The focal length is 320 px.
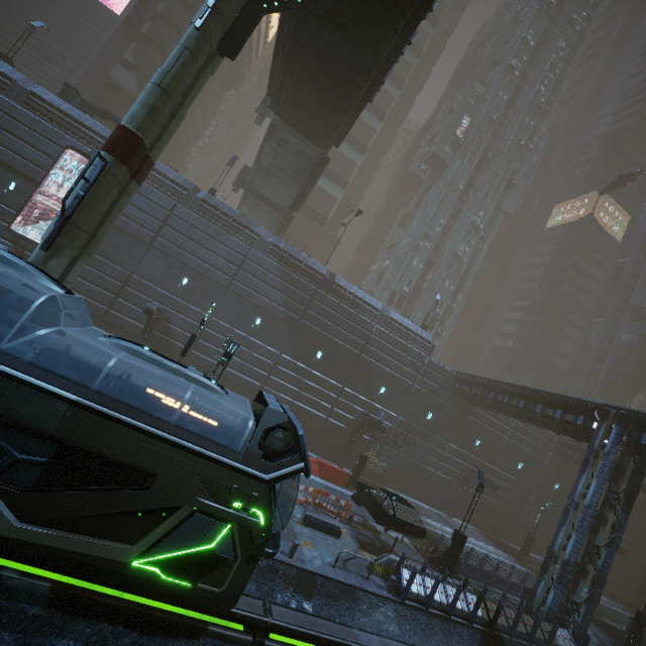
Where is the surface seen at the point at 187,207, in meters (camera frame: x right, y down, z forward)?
(-10.02, -8.53, 23.84)

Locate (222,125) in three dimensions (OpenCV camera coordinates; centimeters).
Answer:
(-2361, -4639, 7594)

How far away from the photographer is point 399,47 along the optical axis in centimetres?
1494

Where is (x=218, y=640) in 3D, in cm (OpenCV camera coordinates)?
(-270, 820, 834)

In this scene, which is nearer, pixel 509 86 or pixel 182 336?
pixel 182 336

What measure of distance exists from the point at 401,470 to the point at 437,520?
14.8 feet

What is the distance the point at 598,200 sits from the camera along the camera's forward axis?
184 feet

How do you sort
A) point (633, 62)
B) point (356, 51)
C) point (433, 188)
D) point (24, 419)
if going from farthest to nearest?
point (633, 62), point (433, 188), point (356, 51), point (24, 419)

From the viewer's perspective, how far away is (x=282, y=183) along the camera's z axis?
89.1 ft

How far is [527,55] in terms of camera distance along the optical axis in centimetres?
5031

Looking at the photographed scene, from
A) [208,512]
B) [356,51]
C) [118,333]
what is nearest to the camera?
[208,512]

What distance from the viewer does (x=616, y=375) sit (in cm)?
5119

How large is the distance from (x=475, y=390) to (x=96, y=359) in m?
27.1

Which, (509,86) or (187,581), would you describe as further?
(509,86)

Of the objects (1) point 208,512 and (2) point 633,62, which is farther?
(2) point 633,62

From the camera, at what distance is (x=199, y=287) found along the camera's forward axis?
23.9 metres

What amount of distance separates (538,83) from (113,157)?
64935 millimetres

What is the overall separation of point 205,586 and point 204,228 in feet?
70.9

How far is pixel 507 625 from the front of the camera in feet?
46.4

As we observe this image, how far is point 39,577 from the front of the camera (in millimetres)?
7355

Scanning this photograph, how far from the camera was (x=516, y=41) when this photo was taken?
50.0 m

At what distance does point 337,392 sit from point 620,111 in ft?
271

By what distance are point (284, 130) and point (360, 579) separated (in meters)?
27.0
